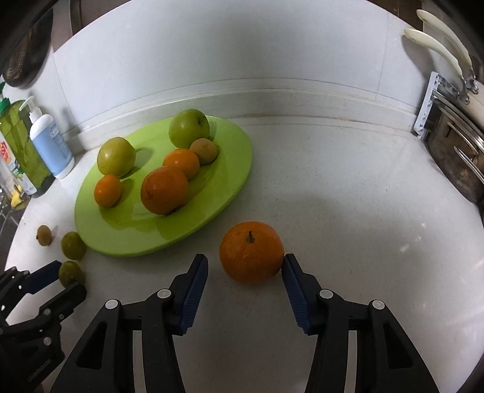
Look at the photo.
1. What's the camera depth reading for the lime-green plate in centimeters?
14 centimeters
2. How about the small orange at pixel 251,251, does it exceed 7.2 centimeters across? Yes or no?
No
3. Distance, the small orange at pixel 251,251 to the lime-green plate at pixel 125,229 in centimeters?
12 centimeters
